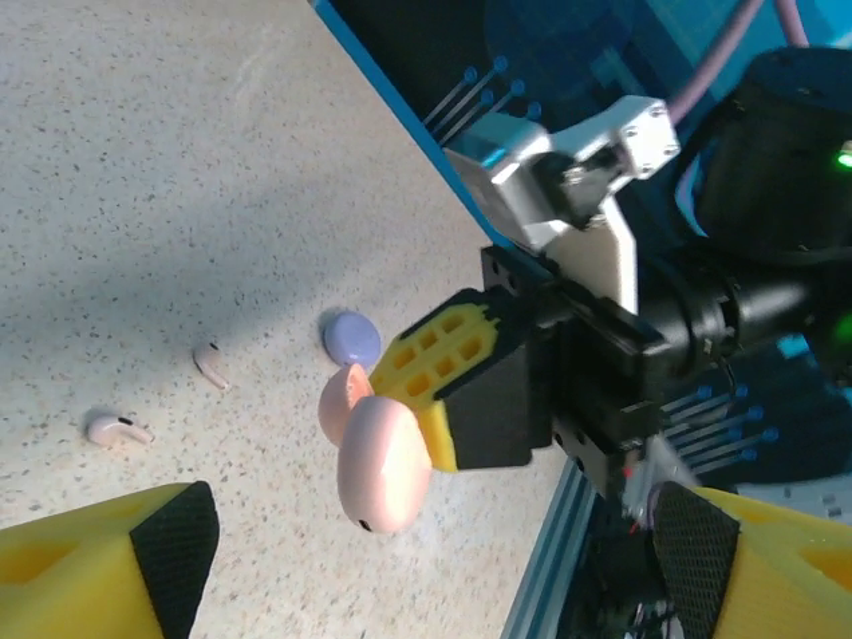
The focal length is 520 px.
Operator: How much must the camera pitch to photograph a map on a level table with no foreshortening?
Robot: 53 deg.
